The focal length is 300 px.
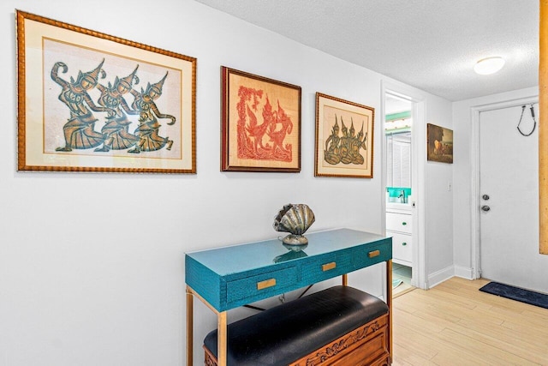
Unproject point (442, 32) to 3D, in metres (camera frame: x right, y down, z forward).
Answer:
(1.17, -1.05, 2.09)

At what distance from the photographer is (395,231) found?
4.03 meters

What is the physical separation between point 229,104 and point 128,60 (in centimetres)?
58

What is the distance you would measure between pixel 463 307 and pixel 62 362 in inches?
131

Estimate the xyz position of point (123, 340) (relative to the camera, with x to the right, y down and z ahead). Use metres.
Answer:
(-0.76, 0.80, 1.52)

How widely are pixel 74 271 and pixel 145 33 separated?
123 cm

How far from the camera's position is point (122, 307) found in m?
1.51

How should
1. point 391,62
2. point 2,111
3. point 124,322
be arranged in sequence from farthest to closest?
point 391,62
point 124,322
point 2,111

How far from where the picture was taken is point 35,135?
1.30 metres

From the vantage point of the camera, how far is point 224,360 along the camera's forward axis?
1.35 meters

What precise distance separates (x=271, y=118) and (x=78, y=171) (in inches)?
45.9

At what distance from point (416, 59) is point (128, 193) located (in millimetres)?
2475

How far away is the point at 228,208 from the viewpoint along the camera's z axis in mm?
1882

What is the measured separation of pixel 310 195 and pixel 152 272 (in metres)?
1.24

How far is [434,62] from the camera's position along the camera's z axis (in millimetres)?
2619

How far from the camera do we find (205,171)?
179 cm

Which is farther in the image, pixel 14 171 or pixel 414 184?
pixel 414 184

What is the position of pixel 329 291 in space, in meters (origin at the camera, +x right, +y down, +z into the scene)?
(0.39, 0.77, 2.13)

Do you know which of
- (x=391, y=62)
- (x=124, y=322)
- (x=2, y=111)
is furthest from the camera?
(x=391, y=62)

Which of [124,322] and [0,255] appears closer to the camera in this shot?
[0,255]

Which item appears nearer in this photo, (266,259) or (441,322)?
(266,259)

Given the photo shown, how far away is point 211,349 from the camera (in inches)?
60.2

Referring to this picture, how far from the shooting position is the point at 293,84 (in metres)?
2.20
